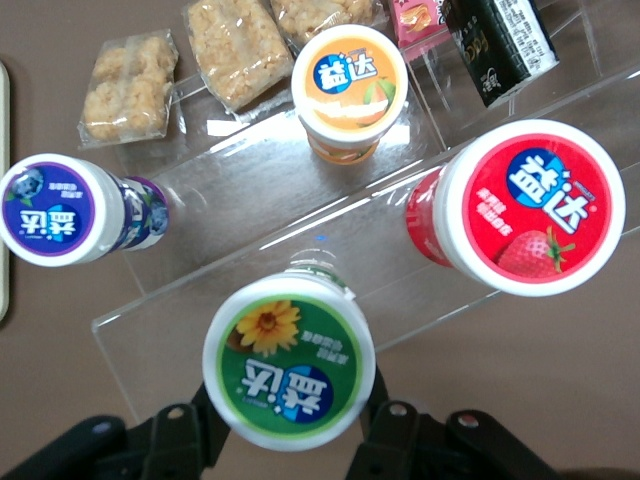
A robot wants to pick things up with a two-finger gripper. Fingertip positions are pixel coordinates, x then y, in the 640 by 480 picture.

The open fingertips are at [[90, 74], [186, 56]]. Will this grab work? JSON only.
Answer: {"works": true}

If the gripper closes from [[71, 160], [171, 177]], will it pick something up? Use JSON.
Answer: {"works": false, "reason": "slips"}

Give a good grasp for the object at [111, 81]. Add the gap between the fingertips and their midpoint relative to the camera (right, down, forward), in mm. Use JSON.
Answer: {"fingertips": [[88, 73], [188, 62]], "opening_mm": 89, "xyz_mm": [-162, -151, 333]}

